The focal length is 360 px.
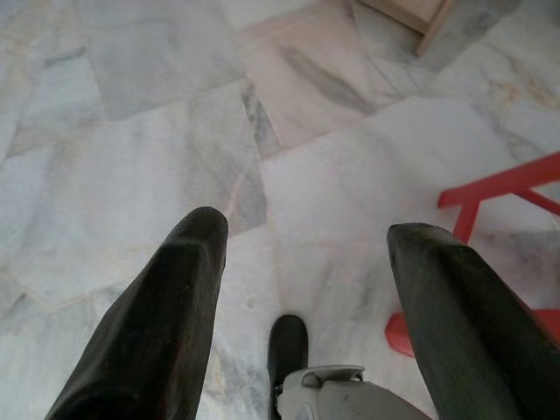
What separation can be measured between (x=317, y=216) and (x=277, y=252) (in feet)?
0.34

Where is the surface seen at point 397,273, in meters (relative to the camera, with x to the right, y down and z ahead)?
(0.032, 0.018, 0.099)

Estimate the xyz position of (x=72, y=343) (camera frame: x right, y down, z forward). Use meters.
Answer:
(-0.377, 0.238, 0.634)

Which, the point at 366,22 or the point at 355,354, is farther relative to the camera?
the point at 366,22

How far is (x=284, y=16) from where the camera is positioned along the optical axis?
2.722ft

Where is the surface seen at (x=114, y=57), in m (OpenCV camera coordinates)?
(-0.382, -0.348, 0.800)

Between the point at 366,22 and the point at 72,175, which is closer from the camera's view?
the point at 72,175

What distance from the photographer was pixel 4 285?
0.66 meters

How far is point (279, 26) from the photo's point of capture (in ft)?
2.69

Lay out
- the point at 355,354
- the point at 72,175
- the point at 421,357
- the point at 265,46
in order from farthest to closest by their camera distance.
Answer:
1. the point at 265,46
2. the point at 72,175
3. the point at 355,354
4. the point at 421,357

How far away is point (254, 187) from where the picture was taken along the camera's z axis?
2.330 ft

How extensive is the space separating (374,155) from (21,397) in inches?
30.91

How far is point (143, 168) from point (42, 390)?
433 millimetres

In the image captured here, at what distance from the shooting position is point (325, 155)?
0.73 m

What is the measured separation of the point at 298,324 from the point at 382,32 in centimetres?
68.4

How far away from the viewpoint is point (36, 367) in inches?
24.54

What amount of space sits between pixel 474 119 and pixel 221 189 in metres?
0.58

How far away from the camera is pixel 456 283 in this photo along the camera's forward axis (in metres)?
0.07

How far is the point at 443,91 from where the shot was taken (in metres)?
0.80

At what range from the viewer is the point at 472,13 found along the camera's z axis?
86.2 centimetres

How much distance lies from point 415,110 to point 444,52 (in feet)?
0.61

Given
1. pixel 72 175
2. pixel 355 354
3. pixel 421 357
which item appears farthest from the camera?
pixel 72 175

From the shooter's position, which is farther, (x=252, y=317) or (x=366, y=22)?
(x=366, y=22)
